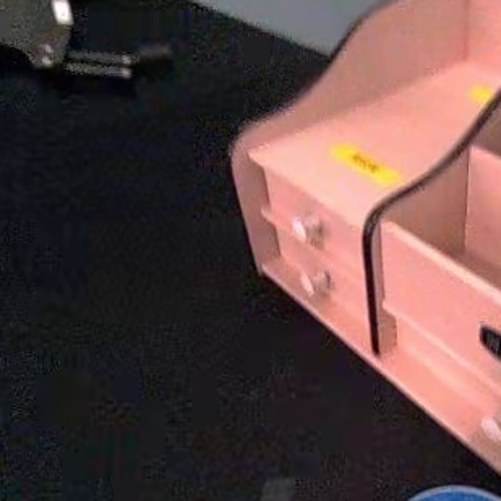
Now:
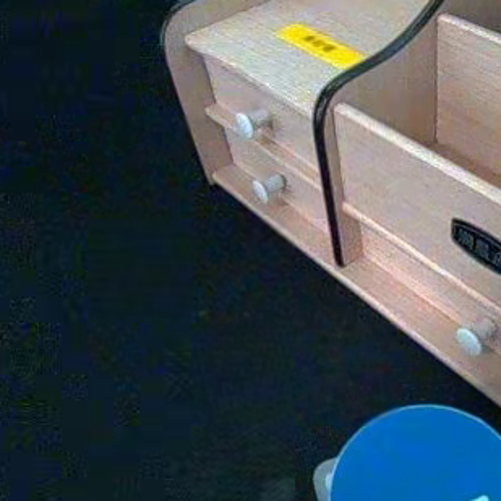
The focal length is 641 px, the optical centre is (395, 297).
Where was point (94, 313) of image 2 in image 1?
[156, 389]
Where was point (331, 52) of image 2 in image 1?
[375, 171]
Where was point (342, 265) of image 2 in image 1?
[379, 354]
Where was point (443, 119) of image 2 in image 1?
[471, 230]
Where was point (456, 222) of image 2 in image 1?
[484, 329]
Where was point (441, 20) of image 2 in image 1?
[473, 151]
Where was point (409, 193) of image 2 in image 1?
[443, 300]
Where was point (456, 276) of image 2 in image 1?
[482, 373]
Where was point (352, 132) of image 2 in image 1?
[396, 246]
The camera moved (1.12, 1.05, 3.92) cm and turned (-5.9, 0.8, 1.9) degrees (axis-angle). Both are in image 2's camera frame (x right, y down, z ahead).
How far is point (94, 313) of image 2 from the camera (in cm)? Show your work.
In image 1: (156, 389)
Lens distortion: small
Without the rotation = (156, 389) rotated by (5.9, -0.8, -1.9) degrees = (150, 331)
Disparity in x = 150 - 94 = 56 px
Pixels from centre = 150 - 395 = -245 px
Depth = (focal length * move right - pixels from centre * move ahead) / disparity = (641 * 1.12 - (-245) * 3.92) / 56 = (717.92 - (-960.4)) / 56 = 1678.32 / 56 = 30.0 cm
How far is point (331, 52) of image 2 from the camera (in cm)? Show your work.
In image 1: (375, 171)
Lens distortion: small
Without the rotation = (375, 171) rotated by (5.9, -0.8, -1.9) degrees = (360, 102)
Disparity in y = 102 - 52 = 50 px
Pixels from centre = 102 - 297 = -195 px
Depth = (focal length * move down - pixels from centre * move ahead) / disparity = (641 * 1.05 - (-195) * 3.92) / 50 = (673.05 - (-764.4)) / 50 = 1437.45 / 50 = 28.7 cm
